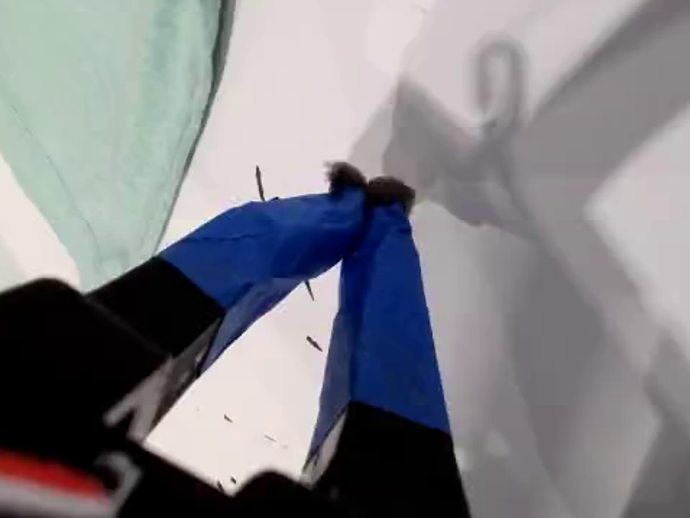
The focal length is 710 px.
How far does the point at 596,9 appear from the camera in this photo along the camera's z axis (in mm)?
143

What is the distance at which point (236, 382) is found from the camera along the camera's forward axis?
27.2cm

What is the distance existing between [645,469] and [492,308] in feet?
0.170

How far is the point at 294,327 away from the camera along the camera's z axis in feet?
0.780

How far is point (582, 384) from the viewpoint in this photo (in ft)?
0.564

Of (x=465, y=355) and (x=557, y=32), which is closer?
(x=557, y=32)

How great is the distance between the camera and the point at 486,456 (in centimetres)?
20.0

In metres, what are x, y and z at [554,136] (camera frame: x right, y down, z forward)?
(0.046, -0.027, 0.157)

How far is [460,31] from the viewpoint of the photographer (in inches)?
6.46

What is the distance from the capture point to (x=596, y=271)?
0.526ft

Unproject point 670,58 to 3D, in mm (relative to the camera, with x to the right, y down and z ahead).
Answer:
(62, -38, 137)

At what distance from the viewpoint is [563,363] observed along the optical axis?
0.174 m

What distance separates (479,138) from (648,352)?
0.204 feet

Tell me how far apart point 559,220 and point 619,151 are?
21 mm

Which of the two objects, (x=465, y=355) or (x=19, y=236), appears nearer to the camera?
(x=465, y=355)

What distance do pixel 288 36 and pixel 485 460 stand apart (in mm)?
132

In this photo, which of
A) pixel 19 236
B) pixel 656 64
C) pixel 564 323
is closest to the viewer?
pixel 656 64

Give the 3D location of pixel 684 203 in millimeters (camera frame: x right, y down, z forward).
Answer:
(69, -11, 143)

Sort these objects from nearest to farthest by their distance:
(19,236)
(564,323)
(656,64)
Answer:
(656,64)
(564,323)
(19,236)

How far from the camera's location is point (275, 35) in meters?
0.203

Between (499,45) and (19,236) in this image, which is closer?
(499,45)

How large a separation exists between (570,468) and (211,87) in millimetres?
154

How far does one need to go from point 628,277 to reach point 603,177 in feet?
0.075
